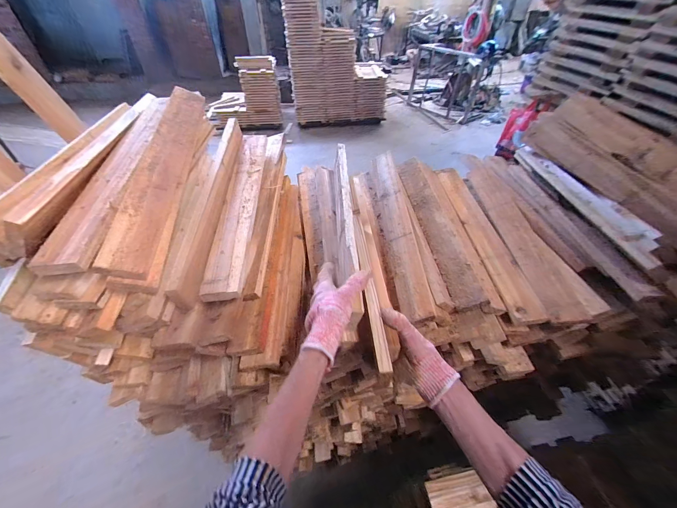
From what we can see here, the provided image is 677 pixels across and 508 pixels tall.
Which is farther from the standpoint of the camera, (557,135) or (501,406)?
(501,406)

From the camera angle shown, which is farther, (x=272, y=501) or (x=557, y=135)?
(x=557, y=135)

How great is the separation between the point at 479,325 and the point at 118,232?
63.5 centimetres

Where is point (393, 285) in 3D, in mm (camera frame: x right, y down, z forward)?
(116, 65, 614)

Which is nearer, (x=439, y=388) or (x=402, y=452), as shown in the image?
(x=439, y=388)

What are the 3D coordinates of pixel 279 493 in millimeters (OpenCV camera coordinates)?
(-65, 267, 326)

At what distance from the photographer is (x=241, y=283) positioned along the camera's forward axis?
1.576 ft

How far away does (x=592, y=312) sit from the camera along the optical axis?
0.541 metres

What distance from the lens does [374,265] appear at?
534 millimetres

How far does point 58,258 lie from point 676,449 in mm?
1182

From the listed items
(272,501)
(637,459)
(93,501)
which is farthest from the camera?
(93,501)

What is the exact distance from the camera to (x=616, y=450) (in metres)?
0.694

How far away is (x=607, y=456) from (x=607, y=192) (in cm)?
62.5

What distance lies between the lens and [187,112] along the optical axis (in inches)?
25.07

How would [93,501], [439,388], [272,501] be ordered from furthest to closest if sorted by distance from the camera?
[93,501] → [439,388] → [272,501]

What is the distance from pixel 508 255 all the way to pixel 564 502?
460mm

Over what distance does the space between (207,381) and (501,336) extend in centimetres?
55.5

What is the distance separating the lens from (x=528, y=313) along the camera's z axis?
56.9 centimetres

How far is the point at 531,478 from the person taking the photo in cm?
34.3

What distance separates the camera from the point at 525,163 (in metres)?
0.888

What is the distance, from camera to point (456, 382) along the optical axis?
0.420 metres

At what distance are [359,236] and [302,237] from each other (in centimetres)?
19.6

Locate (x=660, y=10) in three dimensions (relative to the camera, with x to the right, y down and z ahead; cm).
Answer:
(172.3, -130.4, 156.3)
